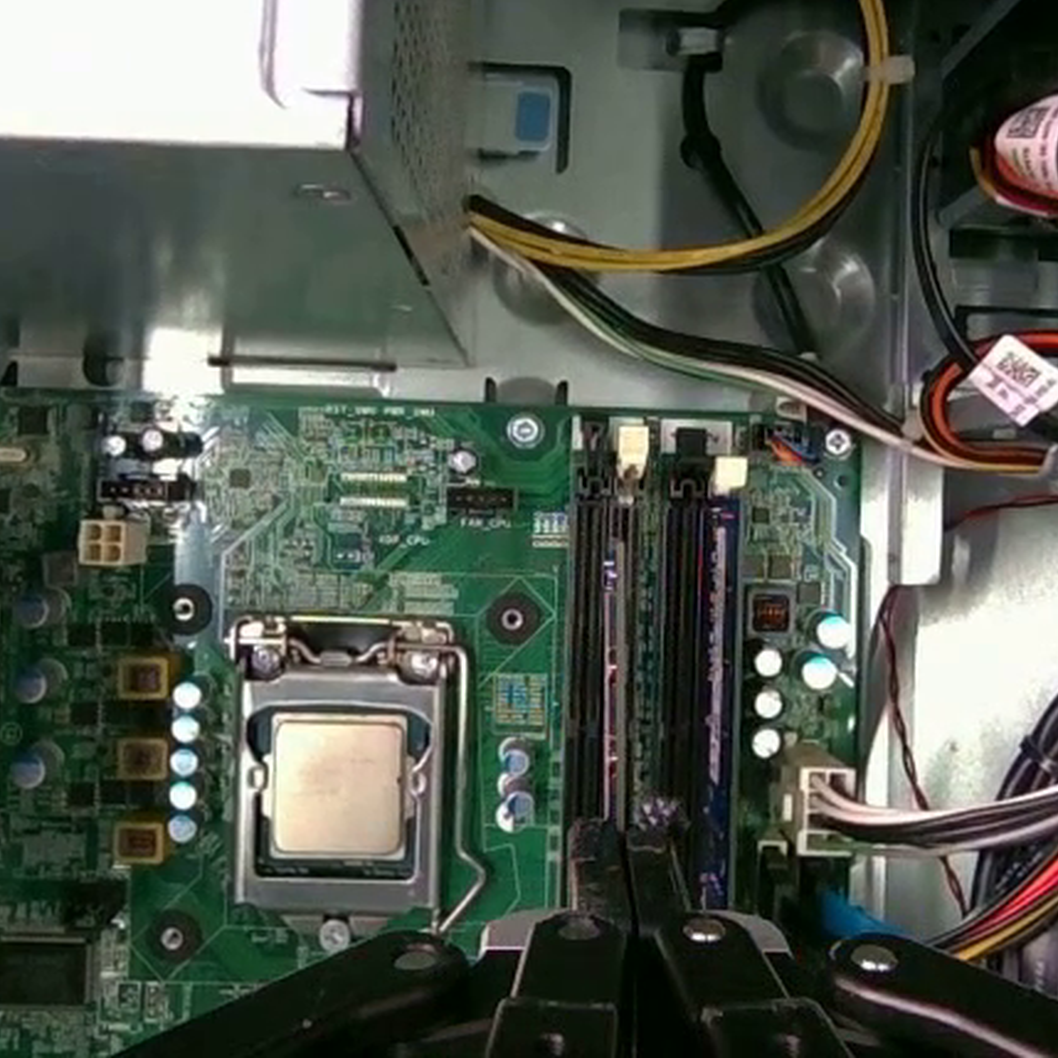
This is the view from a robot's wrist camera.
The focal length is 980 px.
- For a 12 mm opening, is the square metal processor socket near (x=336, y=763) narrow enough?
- No
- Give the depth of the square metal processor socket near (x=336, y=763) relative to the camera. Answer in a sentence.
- It's 218 mm away.
